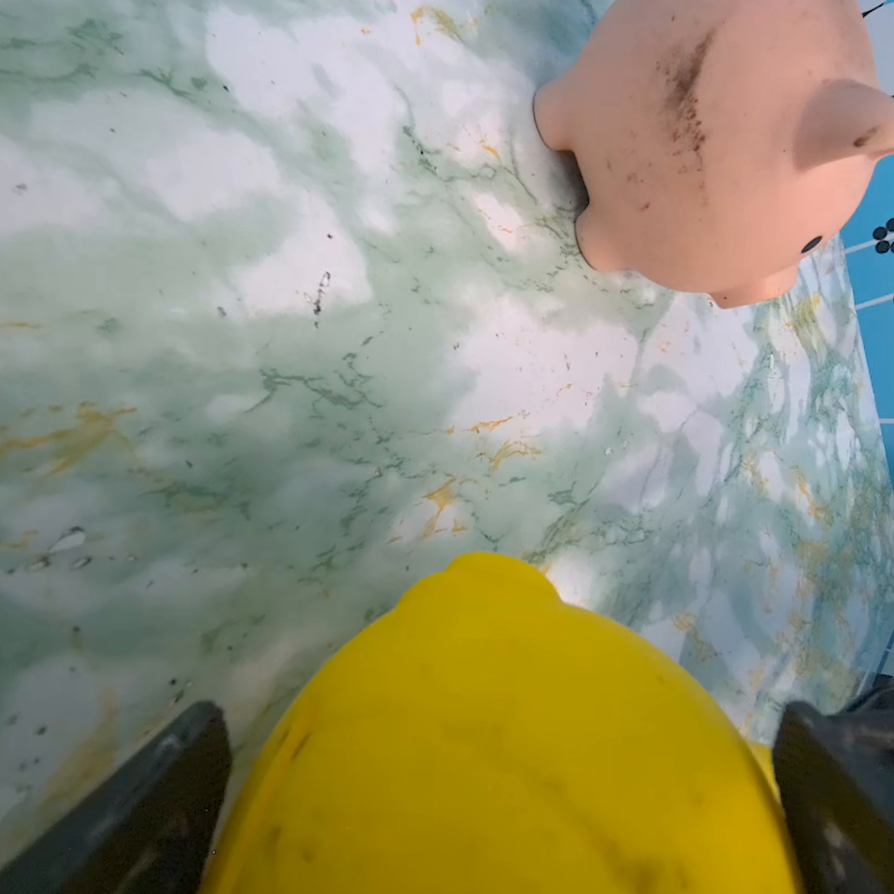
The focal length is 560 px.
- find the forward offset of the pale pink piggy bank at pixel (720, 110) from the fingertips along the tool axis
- About 5.2 in, forward only.
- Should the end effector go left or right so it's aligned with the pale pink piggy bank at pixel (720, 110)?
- Right, I think.
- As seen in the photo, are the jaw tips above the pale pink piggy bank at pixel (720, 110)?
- No.
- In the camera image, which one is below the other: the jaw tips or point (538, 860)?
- Point (538, 860) appears below the jaw tips in the camera image.
